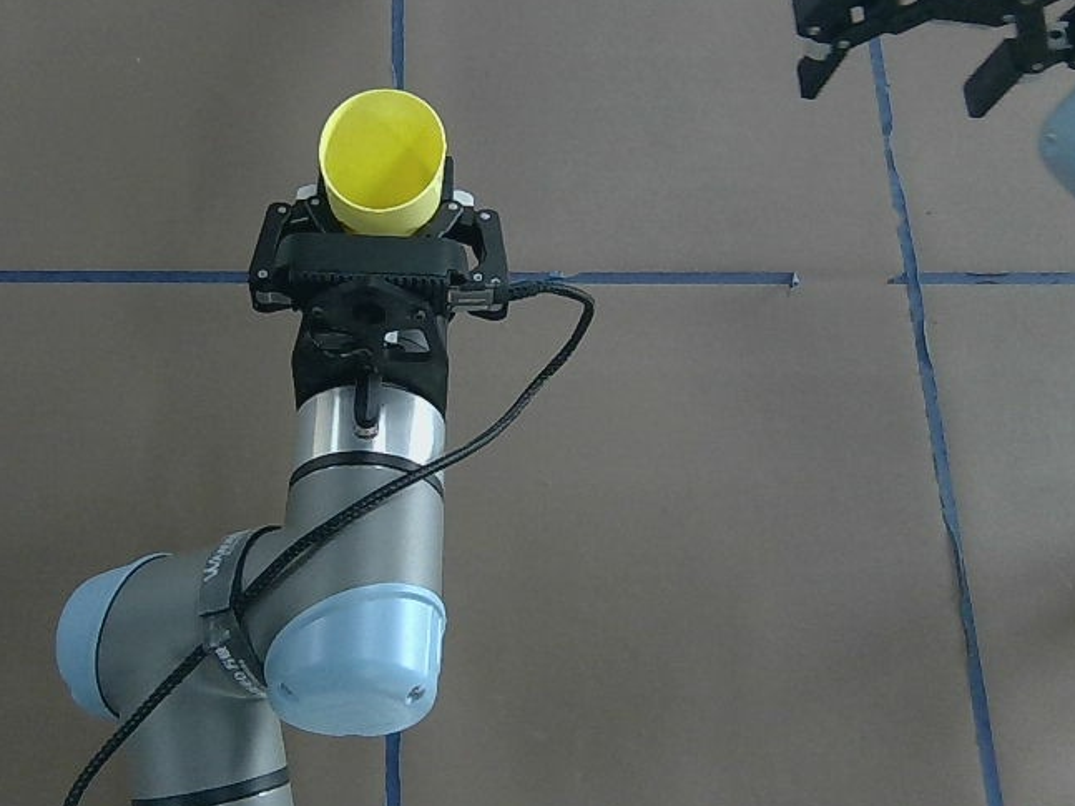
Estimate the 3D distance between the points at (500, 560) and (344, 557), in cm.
33.0
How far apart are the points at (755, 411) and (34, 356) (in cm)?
53.9
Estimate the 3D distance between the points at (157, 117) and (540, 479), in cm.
43.1
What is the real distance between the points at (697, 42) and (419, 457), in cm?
59.5
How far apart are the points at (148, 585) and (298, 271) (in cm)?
16.7
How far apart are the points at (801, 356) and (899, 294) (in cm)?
9.6
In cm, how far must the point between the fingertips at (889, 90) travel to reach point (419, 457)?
30.7
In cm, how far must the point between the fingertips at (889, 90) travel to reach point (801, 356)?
31.3
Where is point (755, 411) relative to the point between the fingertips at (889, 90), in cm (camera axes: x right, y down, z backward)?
0.8, 16.2, -26.8
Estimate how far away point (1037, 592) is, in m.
0.816
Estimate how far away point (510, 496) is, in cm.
83.7
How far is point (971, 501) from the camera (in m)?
0.834
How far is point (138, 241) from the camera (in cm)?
90.3
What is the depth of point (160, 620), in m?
0.539
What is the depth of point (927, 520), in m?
0.830
